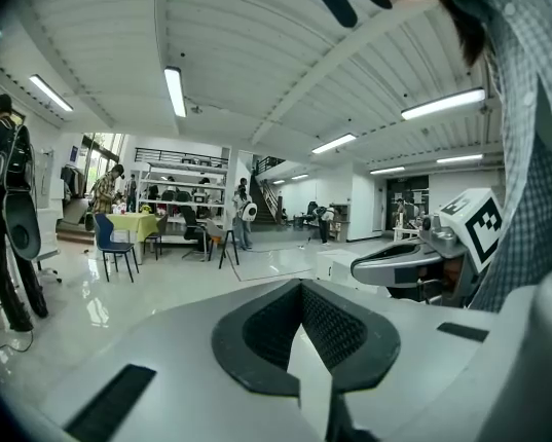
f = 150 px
Question: Tell me whether the surface at <307, 256> is closer to the camera than the surface at <175, 266>. (Y/N)
Answer: N.

Question: Can you tell how far the surface at <264, 240> is from the camera? Round it.
Answer: 15 ft.

Question: Does the surface at <270, 154> sit beyond the 27 ft mark from the camera? (Y/N)
Answer: N.

Question: Which lies at a shorter distance from the camera: the surface at <271, 236> or the surface at <315, 224>?
Answer: the surface at <271, 236>

Question: From the camera, how far is the surface at <343, 242>? Round it.
Answer: Estimated at 16 ft.

